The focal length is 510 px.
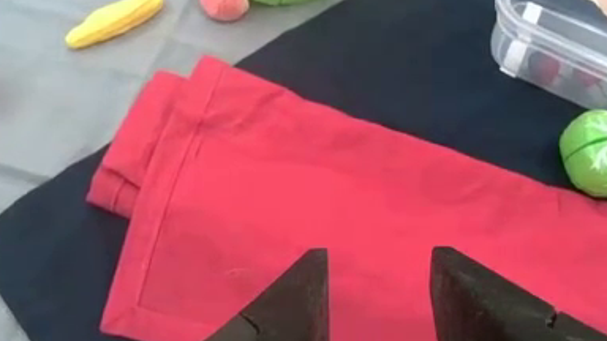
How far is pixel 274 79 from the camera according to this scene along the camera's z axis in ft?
1.02

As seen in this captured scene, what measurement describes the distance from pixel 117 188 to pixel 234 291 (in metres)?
0.07

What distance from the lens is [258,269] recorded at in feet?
0.80

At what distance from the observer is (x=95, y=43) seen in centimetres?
31.0

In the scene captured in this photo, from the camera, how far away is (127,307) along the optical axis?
0.23 meters

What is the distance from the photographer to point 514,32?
311 millimetres

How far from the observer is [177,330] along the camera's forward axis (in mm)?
226

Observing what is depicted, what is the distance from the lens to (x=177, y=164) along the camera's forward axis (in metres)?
0.26

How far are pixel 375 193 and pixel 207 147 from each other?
0.299 feet

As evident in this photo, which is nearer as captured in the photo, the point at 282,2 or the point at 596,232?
the point at 596,232

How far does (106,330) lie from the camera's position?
8.79 inches

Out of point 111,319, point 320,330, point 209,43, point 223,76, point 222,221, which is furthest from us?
point 209,43

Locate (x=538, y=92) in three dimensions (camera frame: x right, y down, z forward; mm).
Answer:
(158, -53, 337)

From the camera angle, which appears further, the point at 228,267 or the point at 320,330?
the point at 228,267

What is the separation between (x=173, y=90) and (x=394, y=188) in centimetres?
13.1

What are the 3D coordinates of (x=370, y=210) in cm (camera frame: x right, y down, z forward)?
(3.6, 2.1, 26.9)

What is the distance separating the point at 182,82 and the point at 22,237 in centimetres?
11.0

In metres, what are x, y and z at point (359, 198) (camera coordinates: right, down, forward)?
(0.030, 0.015, 0.272)

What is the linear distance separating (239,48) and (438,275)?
0.26 meters

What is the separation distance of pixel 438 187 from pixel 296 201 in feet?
0.27

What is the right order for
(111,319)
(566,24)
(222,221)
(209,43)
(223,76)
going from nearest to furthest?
(111,319) < (222,221) < (223,76) < (209,43) < (566,24)

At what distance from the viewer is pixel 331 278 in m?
0.24
